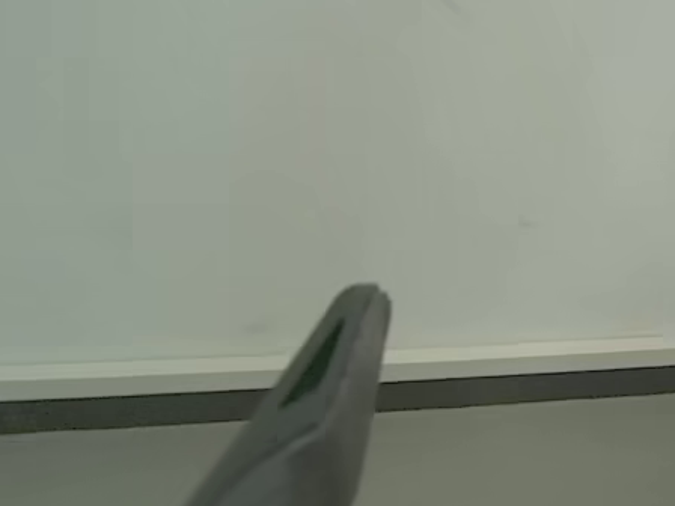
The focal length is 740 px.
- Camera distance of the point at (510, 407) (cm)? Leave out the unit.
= 58.1
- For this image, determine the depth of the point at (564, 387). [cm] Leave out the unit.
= 57.9
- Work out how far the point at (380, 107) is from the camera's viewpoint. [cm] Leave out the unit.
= 42.6
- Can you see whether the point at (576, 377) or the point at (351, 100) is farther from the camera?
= point at (576, 377)
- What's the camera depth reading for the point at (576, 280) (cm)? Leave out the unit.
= 52.1
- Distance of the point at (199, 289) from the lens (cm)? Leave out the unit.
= 51.0
